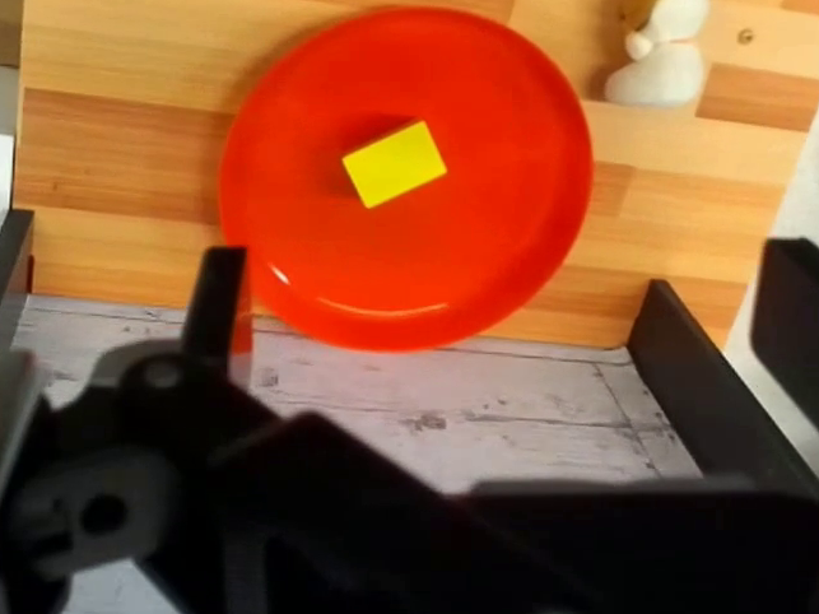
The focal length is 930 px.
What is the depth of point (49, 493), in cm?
10.8
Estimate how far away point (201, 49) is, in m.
0.44
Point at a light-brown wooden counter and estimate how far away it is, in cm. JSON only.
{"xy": [196, 8], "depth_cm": 42.8}
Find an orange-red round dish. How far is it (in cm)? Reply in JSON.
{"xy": [477, 256], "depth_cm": 49.0}
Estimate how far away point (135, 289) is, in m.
0.48
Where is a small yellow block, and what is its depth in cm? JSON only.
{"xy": [395, 163], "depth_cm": 44.4}
